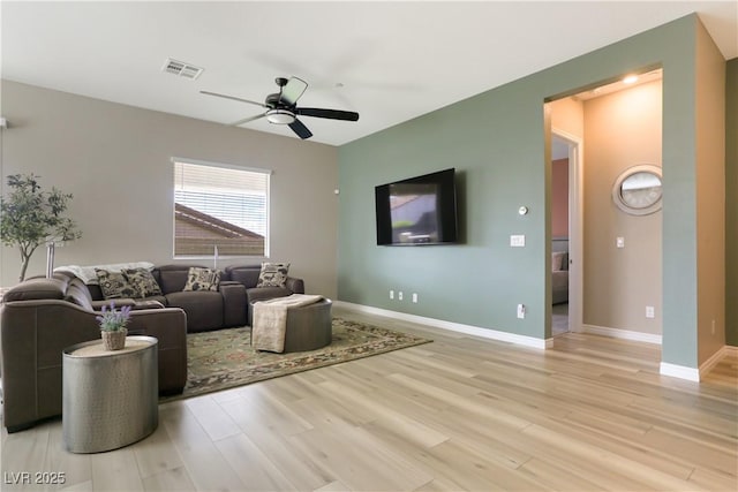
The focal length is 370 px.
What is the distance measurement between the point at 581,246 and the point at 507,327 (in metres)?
1.58

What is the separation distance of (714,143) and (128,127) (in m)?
6.81

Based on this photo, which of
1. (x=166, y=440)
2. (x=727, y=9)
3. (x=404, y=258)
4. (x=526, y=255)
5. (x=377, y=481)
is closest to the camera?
(x=377, y=481)

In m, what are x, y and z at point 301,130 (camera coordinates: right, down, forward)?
(-0.79, -1.35, 4.31)

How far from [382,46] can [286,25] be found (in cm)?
90

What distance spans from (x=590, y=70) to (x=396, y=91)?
2092 millimetres

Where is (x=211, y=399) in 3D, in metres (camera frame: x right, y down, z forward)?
(-1.11, 1.08, 2.58)

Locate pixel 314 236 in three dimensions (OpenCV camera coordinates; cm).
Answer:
(-102, -17, 687)

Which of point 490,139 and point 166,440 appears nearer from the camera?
point 166,440

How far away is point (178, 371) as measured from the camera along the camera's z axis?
2.61 meters

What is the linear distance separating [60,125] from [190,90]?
1.72 meters

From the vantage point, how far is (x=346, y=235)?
22.9ft

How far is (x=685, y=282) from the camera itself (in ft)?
9.91

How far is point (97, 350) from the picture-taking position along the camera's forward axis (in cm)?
200

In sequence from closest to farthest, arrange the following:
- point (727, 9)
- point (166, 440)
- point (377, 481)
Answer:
point (377, 481) < point (166, 440) < point (727, 9)

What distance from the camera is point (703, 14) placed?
3.00 m

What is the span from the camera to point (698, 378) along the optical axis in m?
2.93

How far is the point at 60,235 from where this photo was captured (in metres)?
4.49

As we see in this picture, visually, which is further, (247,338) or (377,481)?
(247,338)

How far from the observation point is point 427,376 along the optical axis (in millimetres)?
3086

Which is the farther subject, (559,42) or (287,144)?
(287,144)

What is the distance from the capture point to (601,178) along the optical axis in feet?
15.6

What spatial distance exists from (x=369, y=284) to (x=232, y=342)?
275 cm
